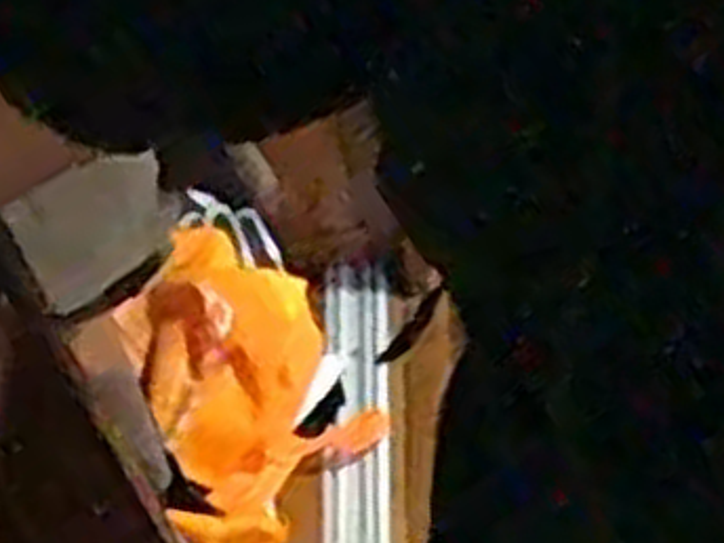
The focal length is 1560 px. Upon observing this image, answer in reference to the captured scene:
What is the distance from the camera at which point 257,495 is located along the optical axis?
137.1 centimetres

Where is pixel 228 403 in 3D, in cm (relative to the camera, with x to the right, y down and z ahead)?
(-11.1, 11.0, 131.4)

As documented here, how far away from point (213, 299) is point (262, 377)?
0.080m

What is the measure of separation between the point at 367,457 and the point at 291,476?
0.250 feet

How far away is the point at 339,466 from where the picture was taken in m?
1.437

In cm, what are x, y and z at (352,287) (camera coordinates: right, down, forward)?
(-0.9, 1.5, 152.8)

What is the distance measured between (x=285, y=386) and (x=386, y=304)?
0.240 meters

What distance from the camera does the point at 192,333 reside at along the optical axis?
4.232ft

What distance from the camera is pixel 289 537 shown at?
1380 millimetres

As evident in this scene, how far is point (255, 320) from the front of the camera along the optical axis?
1304 millimetres

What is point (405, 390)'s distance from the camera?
4.732 feet

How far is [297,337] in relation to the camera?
1.318 m

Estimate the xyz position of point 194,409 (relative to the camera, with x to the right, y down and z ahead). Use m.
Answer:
(-0.137, 0.114, 1.306)

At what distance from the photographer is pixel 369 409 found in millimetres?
1445

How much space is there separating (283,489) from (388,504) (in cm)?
9.7

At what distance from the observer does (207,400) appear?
130.8 centimetres
